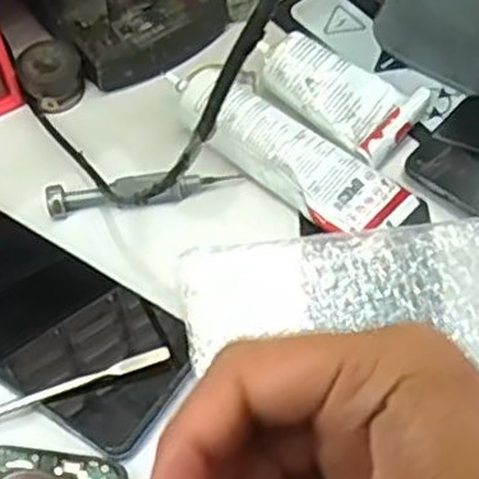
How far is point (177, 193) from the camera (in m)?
0.434
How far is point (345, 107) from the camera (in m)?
0.450
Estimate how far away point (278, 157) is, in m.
0.427
